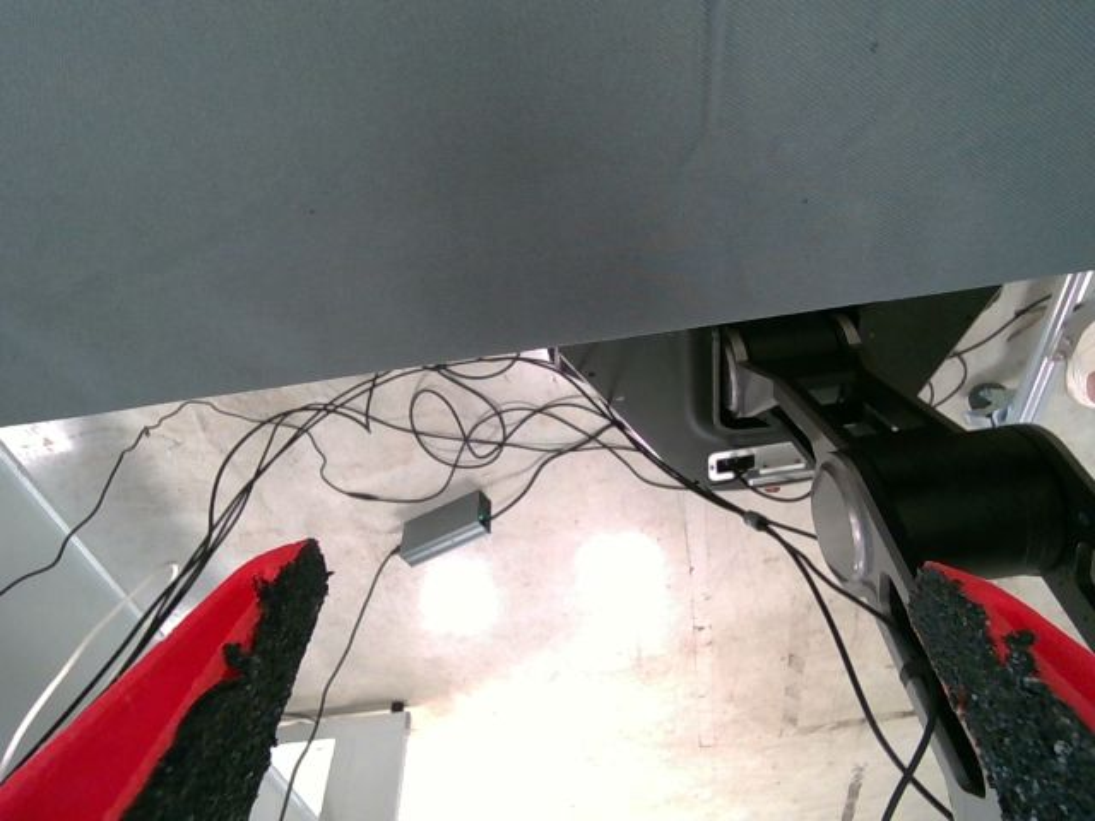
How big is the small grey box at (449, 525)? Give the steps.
True size ≈ 22.1 cm
Edge pixels: (398, 549), (491, 506)
Size in the image = √((491 − 398)² + (549 − 506)²) = 102 px
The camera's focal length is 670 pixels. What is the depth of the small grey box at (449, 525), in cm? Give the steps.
Depth = focal length × true size ÷ size in the image = 670 × 22.1 ÷ 102 = 145.2 cm
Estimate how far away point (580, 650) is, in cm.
179.8
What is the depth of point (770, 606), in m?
1.732
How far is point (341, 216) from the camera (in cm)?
20.6
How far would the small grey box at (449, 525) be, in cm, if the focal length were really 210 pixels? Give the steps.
Depth = focal length × true size ÷ size in the image = 210 × 22.1 ÷ 102 = 45.5 cm
